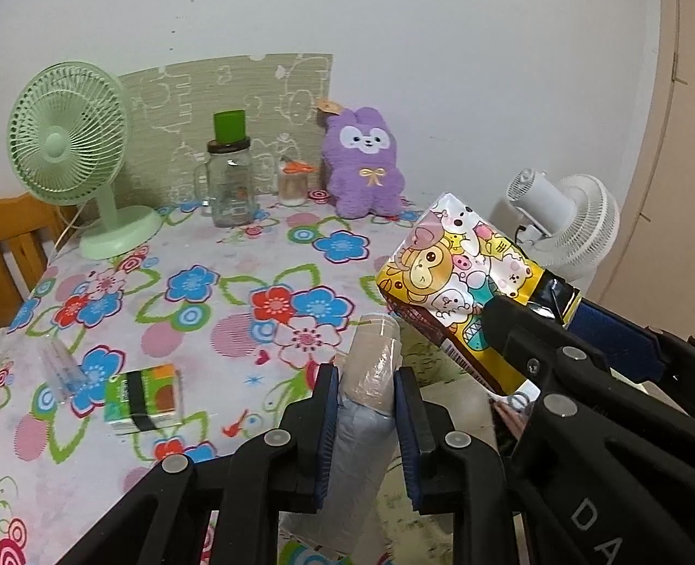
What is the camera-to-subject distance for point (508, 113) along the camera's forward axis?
0.660m

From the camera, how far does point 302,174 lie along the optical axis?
1.868 ft

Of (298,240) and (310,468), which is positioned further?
(298,240)

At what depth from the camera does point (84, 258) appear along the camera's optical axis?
0.442 m

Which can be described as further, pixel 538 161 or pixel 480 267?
pixel 538 161

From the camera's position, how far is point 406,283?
0.129 m

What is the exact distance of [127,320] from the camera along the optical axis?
1.114 ft

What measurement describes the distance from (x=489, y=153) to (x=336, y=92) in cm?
39.4

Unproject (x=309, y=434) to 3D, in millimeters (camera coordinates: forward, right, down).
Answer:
(80, -10, 39)

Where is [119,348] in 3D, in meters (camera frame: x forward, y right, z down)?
(0.304, -0.252, 0.071)

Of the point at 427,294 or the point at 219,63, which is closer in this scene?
the point at 427,294

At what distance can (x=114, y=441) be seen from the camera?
0.217 metres

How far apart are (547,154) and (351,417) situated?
3.043 feet

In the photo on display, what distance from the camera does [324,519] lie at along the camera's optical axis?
8.8cm

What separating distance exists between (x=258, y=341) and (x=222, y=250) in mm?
197

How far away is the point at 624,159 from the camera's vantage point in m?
0.810

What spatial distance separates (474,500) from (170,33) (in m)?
0.698
